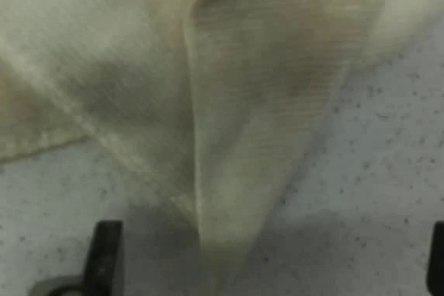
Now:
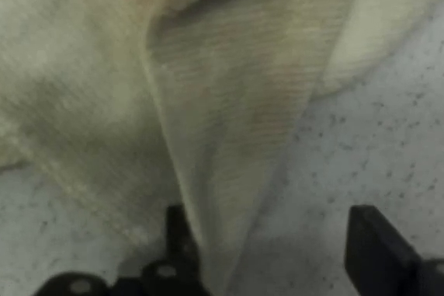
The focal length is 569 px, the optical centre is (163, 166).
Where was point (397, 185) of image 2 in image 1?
[429, 151]
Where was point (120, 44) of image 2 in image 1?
[176, 27]
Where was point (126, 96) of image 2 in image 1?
[180, 75]
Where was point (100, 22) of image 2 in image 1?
[157, 7]
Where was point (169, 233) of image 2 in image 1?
on the gripper
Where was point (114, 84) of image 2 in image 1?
[169, 64]
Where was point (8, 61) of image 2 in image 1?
[74, 45]
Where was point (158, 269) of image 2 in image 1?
on the gripper
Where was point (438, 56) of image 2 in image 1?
out of view
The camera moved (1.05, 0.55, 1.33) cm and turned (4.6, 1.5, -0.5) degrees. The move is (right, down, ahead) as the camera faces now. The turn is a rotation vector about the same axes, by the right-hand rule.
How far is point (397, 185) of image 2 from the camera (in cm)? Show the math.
In image 1: (429, 151)
Lens distortion: small
With the camera's turn undone = (429, 151) rotated by (-4.6, -1.5, 0.5) degrees = (411, 199)
Disparity in x = 411 − 397 = 14 px
Pixels from centre = 411 − 163 = 248 px
Depth = (focal length × move right − pixels from centre × move ahead) / disparity = (569 × 1.05 − 248 × 1.33) / 14 = (597.45 − 329.84) / 14 = 267.61 / 14 = 19.1 cm
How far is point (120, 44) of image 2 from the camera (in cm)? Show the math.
In image 1: (176, 27)
Lens distortion: small
With the camera's turn undone = (176, 27) rotated by (-4.6, -1.5, 0.5) degrees = (162, 75)
Disparity in x = 162 − 120 = 42 px
Pixels from centre = 162 − 163 = -1 px
Depth = (focal length × move right − pixels from centre × move ahead) / disparity = (569 × 1.05 − (-1) × 1.33) / 42 = (597.45 − (-1.33)) / 42 = 598.78 / 42 = 14.3 cm
